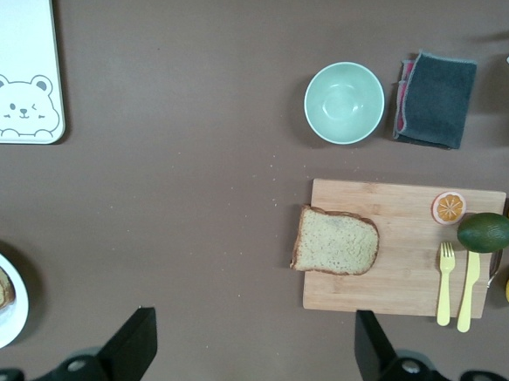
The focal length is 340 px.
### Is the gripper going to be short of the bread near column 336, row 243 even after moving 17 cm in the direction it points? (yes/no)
yes

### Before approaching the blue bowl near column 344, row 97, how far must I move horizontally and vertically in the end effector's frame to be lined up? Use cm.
right by 11.4, up by 17.0

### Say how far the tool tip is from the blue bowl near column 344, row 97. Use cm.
44.0

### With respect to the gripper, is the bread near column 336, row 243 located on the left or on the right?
right

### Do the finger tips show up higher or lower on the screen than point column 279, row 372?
higher

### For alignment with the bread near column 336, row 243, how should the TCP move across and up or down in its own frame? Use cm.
right by 10.7, down by 6.9

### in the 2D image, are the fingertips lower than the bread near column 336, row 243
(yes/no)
yes

